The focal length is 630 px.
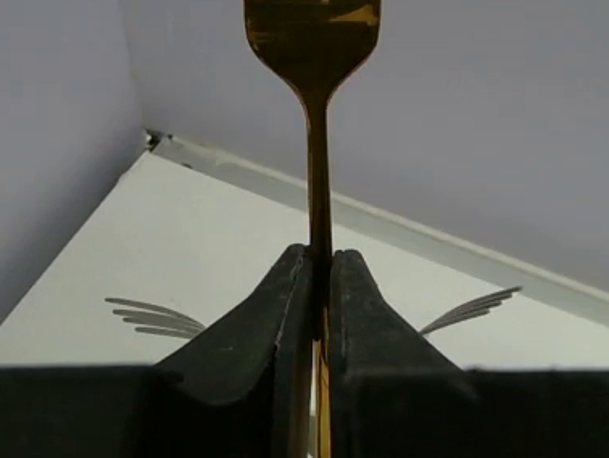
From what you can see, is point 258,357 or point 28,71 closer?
point 258,357

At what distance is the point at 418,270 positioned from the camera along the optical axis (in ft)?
1.617

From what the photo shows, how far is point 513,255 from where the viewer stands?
0.511 meters

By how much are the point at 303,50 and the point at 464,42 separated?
296mm

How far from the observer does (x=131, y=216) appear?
1.651ft

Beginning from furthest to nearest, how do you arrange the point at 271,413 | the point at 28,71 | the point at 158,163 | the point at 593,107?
the point at 158,163 → the point at 28,71 → the point at 593,107 → the point at 271,413

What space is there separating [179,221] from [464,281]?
0.747 ft

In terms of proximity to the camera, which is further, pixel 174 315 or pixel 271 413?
pixel 174 315

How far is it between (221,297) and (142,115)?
0.201 metres

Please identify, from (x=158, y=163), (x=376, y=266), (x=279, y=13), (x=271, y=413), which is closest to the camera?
(x=271, y=413)

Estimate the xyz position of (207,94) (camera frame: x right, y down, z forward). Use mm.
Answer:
(-79, -110, 516)

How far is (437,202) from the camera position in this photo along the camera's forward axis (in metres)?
0.502

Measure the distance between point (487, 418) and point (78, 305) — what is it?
455 millimetres

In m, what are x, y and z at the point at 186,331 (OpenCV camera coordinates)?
(-0.081, 0.070, 0.448)

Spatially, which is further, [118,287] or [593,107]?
[118,287]

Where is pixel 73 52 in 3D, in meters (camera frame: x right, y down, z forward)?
(-0.162, -0.125, 0.448)

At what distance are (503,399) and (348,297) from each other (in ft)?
0.246

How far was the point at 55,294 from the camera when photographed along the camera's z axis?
1.504 feet

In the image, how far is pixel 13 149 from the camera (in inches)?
16.88

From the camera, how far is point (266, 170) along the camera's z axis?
0.557 metres

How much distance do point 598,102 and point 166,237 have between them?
322 mm

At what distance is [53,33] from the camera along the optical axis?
42.1 cm

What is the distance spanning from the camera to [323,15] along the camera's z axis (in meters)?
0.112
